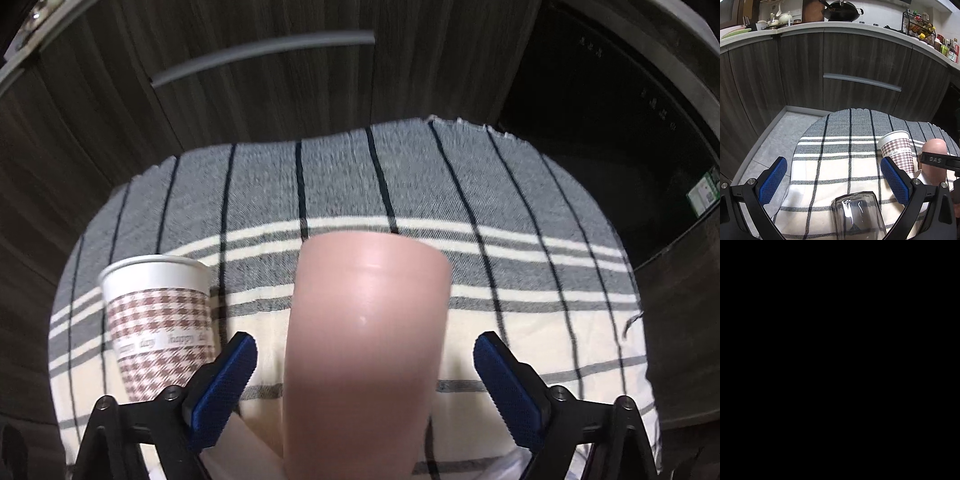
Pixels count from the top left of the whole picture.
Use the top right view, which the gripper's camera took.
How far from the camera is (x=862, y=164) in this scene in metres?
0.22

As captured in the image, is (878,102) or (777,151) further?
(878,102)

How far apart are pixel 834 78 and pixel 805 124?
48.4cm

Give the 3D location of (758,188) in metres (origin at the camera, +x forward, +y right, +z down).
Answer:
(0.052, -0.056, 0.046)

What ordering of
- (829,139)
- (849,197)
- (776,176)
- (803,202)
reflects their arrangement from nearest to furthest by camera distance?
(776,176) < (849,197) < (803,202) < (829,139)

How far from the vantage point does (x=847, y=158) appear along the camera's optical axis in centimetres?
22.6

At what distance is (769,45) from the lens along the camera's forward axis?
22.63 inches

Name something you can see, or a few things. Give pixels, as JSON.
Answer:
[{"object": "clear faceted glass tumbler", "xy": [857, 216]}]

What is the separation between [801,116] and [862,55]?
779 millimetres

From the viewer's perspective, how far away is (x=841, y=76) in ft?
2.57

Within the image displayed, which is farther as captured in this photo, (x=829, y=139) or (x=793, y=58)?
(x=793, y=58)

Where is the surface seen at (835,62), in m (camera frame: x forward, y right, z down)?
(0.722, -0.028, -0.401)

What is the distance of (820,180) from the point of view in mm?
185

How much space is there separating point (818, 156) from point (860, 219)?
0.15 meters

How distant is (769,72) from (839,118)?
0.73 meters

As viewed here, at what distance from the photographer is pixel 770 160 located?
67.1cm

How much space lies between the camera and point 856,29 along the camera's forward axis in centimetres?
54.1

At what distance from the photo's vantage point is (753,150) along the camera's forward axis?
25.14 inches
